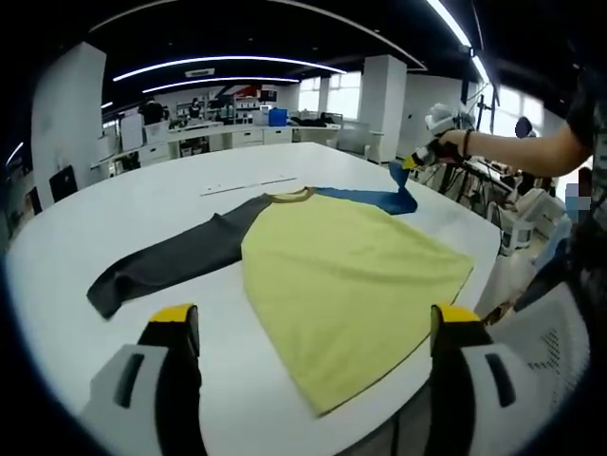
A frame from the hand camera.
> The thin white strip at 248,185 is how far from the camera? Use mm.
542 millimeters
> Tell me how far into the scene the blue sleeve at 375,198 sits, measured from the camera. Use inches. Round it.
20 inches
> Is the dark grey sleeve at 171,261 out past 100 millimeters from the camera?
Yes
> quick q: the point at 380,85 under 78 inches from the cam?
No
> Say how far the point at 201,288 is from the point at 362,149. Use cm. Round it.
295 centimeters
